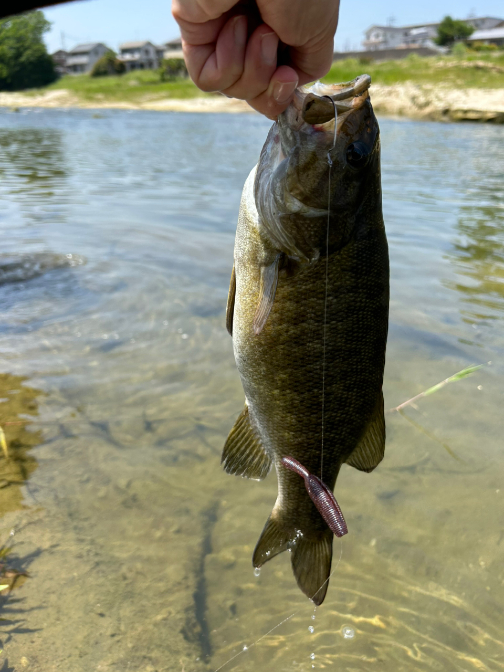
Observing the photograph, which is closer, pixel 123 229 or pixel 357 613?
pixel 357 613

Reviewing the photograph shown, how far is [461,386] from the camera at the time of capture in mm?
5070

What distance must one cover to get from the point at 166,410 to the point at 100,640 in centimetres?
206

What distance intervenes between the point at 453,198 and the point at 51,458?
1193cm

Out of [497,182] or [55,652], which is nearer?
[55,652]

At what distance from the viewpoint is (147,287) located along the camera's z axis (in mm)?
7289

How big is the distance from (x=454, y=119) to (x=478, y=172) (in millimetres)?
26337

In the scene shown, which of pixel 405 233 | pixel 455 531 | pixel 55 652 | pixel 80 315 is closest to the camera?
pixel 55 652

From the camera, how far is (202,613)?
306 cm

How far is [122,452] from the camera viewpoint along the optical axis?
4.18m

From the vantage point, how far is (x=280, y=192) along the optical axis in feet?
6.79

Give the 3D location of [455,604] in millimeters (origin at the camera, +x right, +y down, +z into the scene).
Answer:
(1176, 1549, 3182)

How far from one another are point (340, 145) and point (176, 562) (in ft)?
8.47

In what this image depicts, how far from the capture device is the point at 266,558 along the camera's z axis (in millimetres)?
2402

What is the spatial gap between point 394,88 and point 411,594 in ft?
166

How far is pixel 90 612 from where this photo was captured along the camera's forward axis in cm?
300

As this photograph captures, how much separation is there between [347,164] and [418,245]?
7521mm

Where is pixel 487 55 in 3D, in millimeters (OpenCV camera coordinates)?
(22434, -26686, 52438)

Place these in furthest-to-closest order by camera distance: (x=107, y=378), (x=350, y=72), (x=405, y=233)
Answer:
(x=350, y=72), (x=405, y=233), (x=107, y=378)

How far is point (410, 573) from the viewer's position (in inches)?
132

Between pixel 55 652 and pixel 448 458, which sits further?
pixel 448 458

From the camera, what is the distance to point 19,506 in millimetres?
3578

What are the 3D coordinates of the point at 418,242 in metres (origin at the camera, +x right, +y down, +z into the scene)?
(2.81, -1.58, 9.27)
